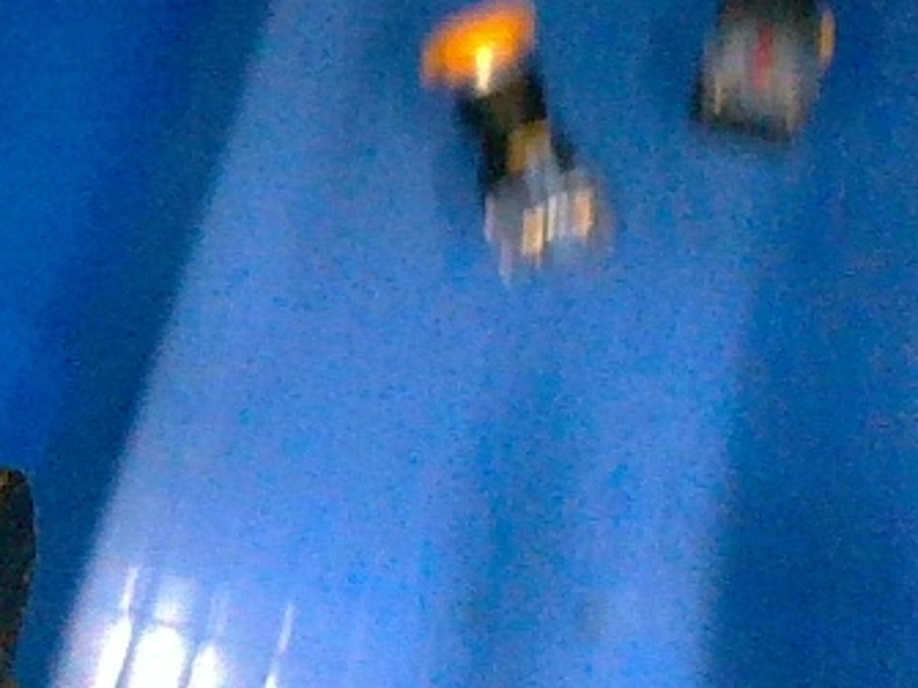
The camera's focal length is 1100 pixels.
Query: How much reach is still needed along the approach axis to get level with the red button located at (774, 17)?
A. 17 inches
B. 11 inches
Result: B. 11 inches
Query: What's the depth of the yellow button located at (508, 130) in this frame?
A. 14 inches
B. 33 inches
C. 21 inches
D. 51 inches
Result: A. 14 inches
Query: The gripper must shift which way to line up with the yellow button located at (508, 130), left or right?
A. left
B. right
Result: B. right
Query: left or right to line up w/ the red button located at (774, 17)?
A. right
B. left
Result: A. right
